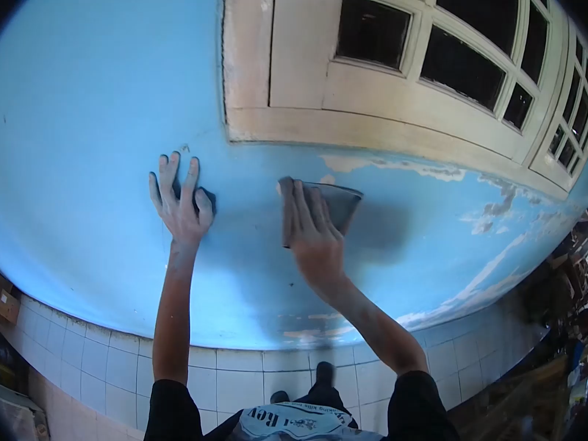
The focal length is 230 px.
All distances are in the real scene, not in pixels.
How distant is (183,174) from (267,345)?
1.17 m

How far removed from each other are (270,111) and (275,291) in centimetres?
48.9

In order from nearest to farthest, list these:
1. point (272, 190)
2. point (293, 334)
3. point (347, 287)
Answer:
point (347, 287), point (272, 190), point (293, 334)

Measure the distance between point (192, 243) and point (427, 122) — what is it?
396 mm

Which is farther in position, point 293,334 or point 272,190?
point 293,334

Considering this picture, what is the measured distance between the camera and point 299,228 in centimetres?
27.9

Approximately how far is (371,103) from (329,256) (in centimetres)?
19.4

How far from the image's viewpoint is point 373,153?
28.4cm

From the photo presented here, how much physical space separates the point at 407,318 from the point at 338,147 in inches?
42.88

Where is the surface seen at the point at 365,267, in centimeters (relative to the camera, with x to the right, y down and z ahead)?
(17.1, 11.1, 51.5)

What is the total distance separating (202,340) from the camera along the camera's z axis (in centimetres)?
107.1

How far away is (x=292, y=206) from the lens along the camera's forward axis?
0.29 meters

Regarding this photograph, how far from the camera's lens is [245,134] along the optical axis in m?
0.26

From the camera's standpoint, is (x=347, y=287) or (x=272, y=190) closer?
(x=347, y=287)

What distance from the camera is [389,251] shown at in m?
0.47

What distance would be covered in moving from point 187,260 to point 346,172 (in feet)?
0.93

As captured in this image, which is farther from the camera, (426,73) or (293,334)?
(293,334)

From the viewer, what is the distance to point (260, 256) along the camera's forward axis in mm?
461

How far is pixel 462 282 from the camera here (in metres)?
0.71

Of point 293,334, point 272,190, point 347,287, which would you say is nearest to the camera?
point 347,287

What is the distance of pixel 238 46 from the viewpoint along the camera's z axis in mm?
173

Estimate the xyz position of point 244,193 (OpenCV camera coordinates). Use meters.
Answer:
(-0.072, -0.040, 0.326)

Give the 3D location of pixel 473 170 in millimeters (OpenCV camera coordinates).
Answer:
(321, -91, 303)
